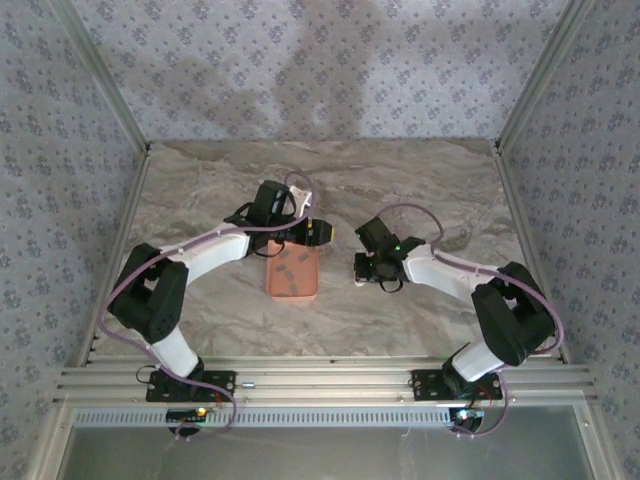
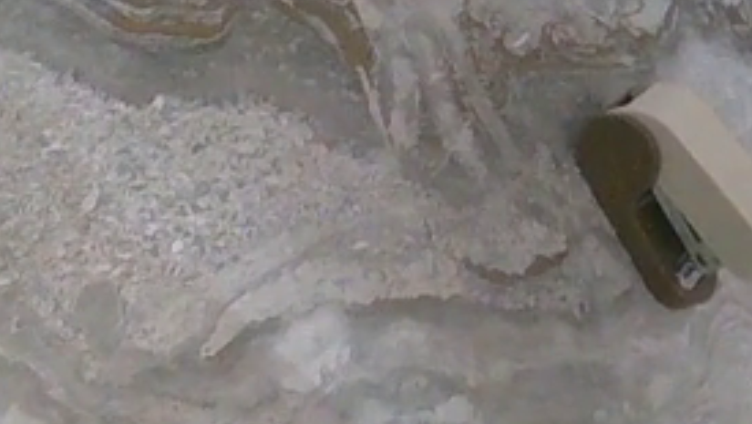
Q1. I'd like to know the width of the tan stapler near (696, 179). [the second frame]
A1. 0.04 m

